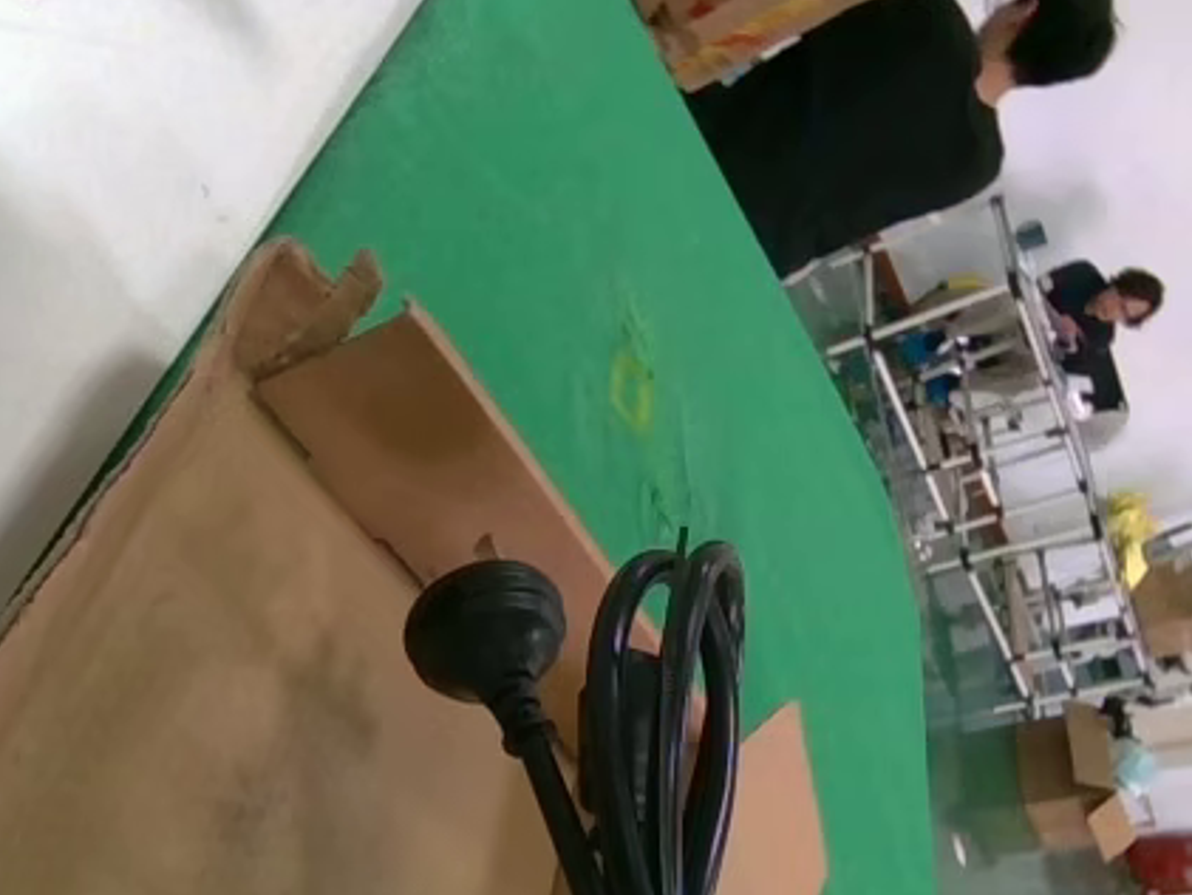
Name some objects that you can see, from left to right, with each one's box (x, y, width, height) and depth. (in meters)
metal frame cart: [824, 195, 328, 522], 4.696 m
brown cardboard box: [1016, 702, 122, 159], 4.931 m
yellow plastic bag: [1104, 490, 57, 99], 4.482 m

